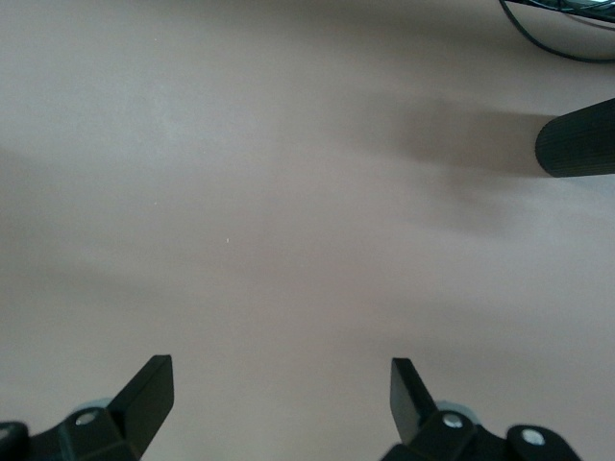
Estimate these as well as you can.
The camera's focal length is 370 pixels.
Please determine how far apart point (x=403, y=202) and point (x=536, y=49) are. Answer in mm. Answer in JSON.
=> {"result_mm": 309}
How far back from the lens is point (x=115, y=268)? Answer in mm. Answer in JSON.
=> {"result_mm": 613}
Range to point (x=403, y=202)? Answer in mm. Answer in JSON.
=> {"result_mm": 593}
How far is point (x=569, y=32) from point (x=441, y=126)? Answer in mm. Answer in JSON.
=> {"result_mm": 236}
Is point (x=441, y=126) less than 900 mm away from where the picture was taken? Answer in JSON.
=> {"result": true}
please estimate depth for point (x=475, y=181)
Answer in mm. Answer in JSON.
=> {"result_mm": 588}
